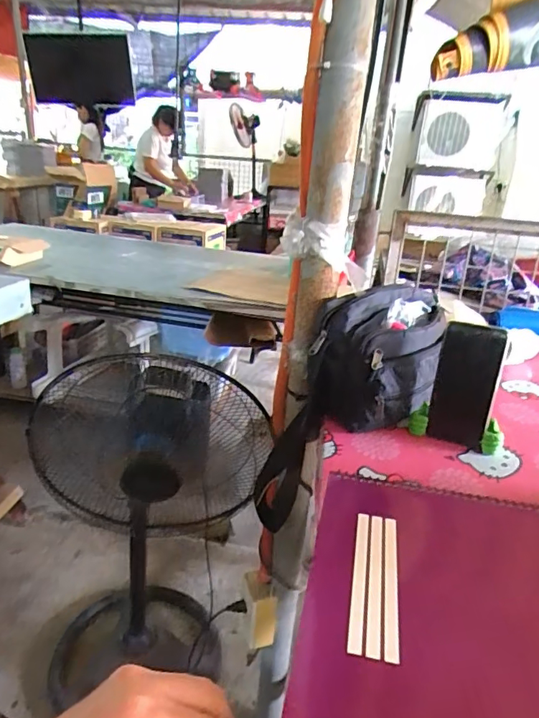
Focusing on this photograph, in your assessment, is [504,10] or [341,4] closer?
[341,4]

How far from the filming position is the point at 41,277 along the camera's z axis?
1.69m

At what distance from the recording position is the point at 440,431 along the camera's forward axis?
66.6 cm

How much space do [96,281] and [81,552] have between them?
0.90m

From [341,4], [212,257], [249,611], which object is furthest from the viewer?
[212,257]

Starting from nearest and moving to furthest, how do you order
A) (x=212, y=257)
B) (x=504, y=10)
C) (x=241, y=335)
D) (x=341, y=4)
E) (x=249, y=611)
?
(x=341, y=4) → (x=249, y=611) → (x=504, y=10) → (x=241, y=335) → (x=212, y=257)

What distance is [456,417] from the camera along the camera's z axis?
0.65 m

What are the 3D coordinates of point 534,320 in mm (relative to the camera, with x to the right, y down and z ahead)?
(613, -88, 1133)

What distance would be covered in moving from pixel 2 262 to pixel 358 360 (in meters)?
1.62

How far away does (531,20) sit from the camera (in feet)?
3.73

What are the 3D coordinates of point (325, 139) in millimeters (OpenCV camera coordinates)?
(72, -281, 629)

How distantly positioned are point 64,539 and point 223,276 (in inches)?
43.92

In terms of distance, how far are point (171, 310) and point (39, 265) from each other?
0.53m

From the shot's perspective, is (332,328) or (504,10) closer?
(332,328)

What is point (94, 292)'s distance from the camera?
5.746 ft

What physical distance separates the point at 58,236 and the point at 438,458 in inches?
85.34

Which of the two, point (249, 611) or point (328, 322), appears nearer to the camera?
point (328, 322)

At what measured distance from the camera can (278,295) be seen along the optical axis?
1.83 meters

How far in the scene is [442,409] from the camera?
66.1 cm

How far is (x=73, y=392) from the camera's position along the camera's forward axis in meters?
2.08

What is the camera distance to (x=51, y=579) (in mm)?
1473

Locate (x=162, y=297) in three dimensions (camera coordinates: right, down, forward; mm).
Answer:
(-372, -213, 1703)

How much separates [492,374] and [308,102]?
43.6 cm
